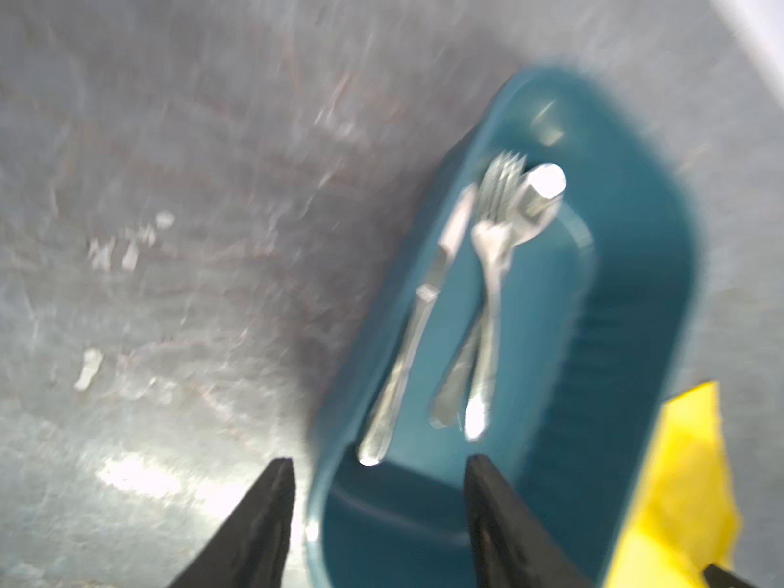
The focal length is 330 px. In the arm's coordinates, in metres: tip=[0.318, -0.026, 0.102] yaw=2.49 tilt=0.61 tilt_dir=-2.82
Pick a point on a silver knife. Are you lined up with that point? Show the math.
Silver knife: at (375, 442)
Where the gripper would land, going straight down: (308, 395)
Offset right in the image: about 0.038 m
Offset up in the image: about -0.027 m
Image right, in the arm's axes = (cos(yaw), sin(yaw)) = (cos(2.49), sin(2.49)) = (-0.795, 0.606)
Image up, in the arm's axes = (-sin(yaw), cos(yaw)) = (-0.606, -0.795)
Move = offset right * image right + offset up * image up = 0.038 * (-0.795, 0.606) + (-0.027) * (-0.606, -0.795) = (-0.014, 0.044) m
New position = tip + move = (0.318, -0.026) + (-0.014, 0.044) = (0.304, 0.018) m
Distance to move = sqrt((-0.014)^2 + 0.044^2) = 0.046 m
Lined up (within 0.02 m)? 0.046 >= 0.02, so no
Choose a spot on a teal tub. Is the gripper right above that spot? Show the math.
Teal tub: at (600, 280)
Where the gripper would land, going straight down: (308, 395)
Offset right in the image: about 0.207 m
Offset up in the image: about 0.061 m
Image right, in the arm's axes = (cos(yaw), sin(yaw)) = (cos(2.49), sin(2.49)) = (-0.795, 0.606)
Image up, in the arm's axes = (-sin(yaw), cos(yaw)) = (-0.606, -0.795)
Move = offset right * image right + offset up * image up = 0.207 * (-0.795, 0.606) + 0.061 * (-0.606, -0.795) = (-0.202, 0.077) m
New position = tip + move = (0.318, -0.026) + (-0.202, 0.077) = (0.116, 0.051) m
Distance to move = sqrt((-0.202)^2 + 0.077^2) = 0.216 m
Lined up (within 0.02 m)? 0.216 >= 0.02, so no
